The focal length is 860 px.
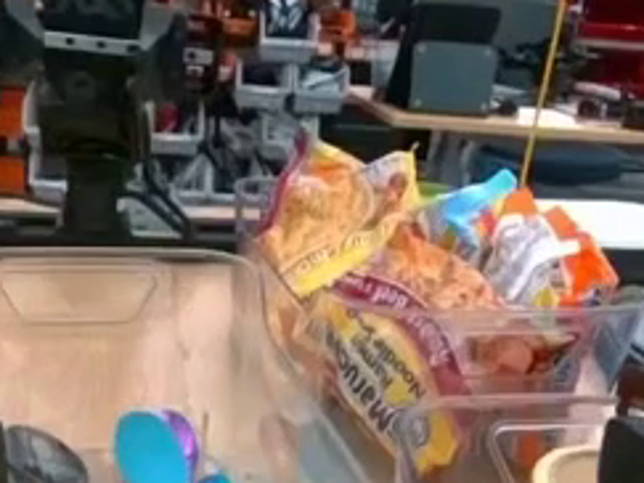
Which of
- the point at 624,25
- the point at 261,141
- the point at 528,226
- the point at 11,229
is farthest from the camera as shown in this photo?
the point at 624,25

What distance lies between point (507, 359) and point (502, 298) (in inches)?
2.20

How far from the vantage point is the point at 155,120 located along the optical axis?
0.603 m

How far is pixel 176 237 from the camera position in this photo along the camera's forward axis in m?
0.749

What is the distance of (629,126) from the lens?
254.6cm

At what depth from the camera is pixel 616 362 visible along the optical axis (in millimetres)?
441

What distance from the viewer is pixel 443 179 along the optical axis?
2815 mm

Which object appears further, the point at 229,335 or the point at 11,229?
the point at 11,229

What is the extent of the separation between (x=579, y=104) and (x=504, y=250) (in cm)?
238.3

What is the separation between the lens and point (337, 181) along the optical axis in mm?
591

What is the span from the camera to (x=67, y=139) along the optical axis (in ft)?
2.320

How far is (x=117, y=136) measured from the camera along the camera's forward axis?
711 mm

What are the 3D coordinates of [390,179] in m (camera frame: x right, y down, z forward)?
(0.040, -0.037, 0.540)

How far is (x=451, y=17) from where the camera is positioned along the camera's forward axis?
7.817ft

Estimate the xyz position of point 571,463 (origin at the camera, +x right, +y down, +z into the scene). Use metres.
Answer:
(0.072, 0.065, 0.257)

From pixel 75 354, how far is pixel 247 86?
185.7 centimetres

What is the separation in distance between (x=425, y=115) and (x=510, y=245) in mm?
1955

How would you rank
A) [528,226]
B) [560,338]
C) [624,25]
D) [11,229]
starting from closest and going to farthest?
[560,338] < [528,226] < [11,229] < [624,25]

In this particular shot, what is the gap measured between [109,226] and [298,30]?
1.664m

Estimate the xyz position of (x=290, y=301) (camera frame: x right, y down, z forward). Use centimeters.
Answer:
(-2.0, 3.5, 50.2)

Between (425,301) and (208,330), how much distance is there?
221 millimetres

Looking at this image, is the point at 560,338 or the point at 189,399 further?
the point at 189,399

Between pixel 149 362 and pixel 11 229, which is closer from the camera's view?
pixel 149 362
